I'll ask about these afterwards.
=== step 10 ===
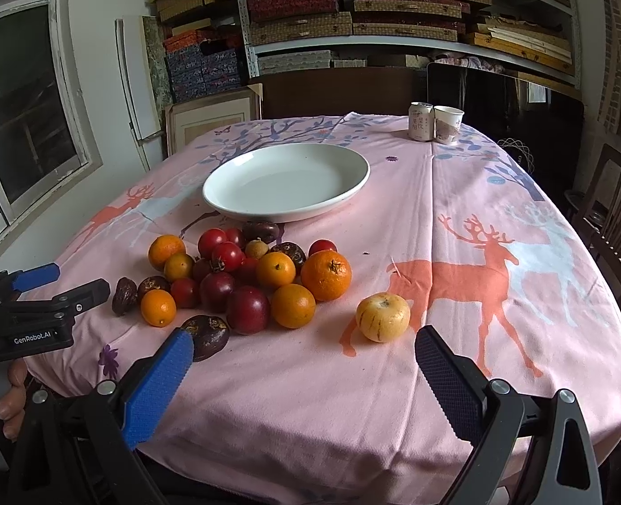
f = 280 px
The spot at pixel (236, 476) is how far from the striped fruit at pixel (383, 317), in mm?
approx 164 mm
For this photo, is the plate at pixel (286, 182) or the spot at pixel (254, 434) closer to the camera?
The spot at pixel (254, 434) is nearer the lens.
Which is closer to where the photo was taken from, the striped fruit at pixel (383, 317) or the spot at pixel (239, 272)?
The striped fruit at pixel (383, 317) is closer.
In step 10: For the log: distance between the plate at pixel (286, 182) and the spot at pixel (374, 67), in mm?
Best guess: 1108 mm.
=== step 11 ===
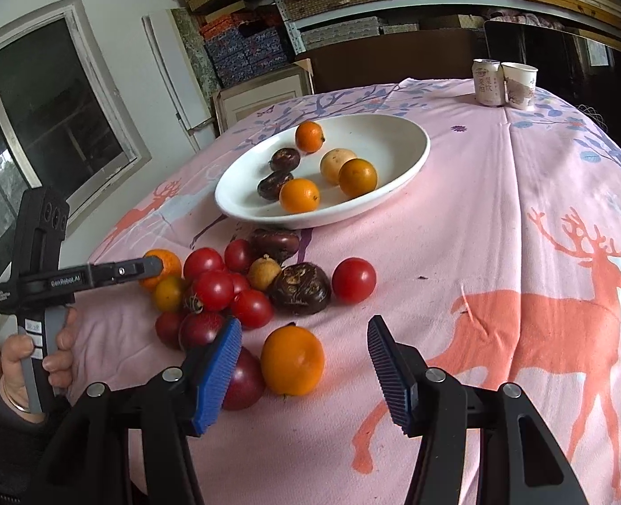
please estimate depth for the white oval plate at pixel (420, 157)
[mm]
The white oval plate at pixel (420, 157) sits about 241 mm away.
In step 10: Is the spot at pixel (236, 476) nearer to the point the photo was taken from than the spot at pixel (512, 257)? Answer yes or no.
yes
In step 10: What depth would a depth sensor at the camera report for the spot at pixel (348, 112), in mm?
Depth: 1291 mm.
